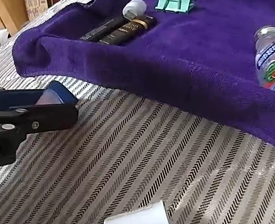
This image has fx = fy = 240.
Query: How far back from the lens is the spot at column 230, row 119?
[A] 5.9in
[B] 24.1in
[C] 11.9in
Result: [A]
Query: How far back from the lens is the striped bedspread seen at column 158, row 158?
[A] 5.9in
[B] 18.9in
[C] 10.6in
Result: [A]
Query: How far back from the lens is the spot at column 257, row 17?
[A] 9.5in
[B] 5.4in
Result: [A]
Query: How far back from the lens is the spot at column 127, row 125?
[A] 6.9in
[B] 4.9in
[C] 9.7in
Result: [A]
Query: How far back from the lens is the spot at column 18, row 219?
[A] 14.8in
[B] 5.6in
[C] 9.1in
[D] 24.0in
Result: [B]
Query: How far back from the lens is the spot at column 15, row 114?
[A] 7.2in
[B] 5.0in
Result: [B]
